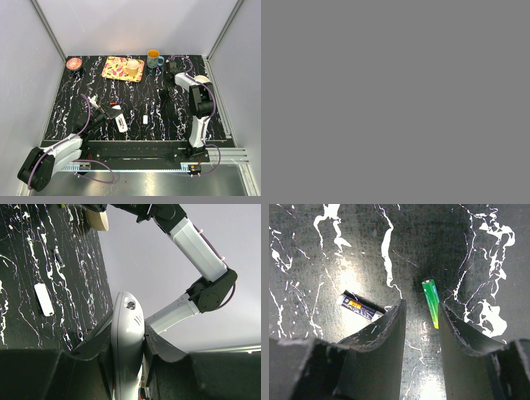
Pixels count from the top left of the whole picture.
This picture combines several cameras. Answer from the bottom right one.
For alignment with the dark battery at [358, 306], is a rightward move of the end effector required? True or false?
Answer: false
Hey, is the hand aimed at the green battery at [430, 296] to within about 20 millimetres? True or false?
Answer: true
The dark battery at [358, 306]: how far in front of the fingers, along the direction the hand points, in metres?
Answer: 0.01 metres
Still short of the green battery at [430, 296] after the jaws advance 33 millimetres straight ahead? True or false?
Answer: false
